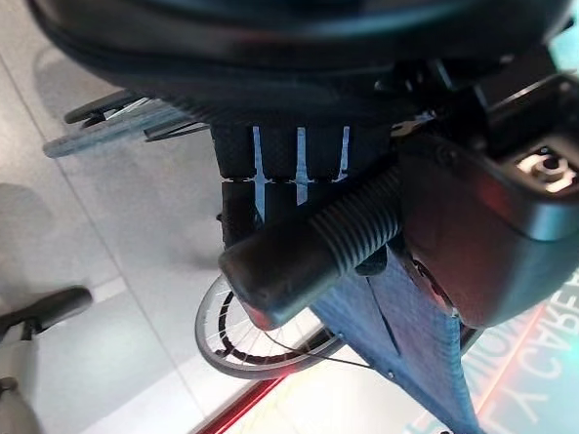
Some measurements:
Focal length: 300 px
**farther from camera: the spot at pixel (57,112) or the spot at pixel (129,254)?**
the spot at pixel (129,254)

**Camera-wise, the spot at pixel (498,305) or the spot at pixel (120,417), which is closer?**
the spot at pixel (498,305)

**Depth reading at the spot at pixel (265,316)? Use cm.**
8.3cm

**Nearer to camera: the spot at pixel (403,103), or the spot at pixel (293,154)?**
the spot at pixel (403,103)

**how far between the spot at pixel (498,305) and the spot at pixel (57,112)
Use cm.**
75.3cm

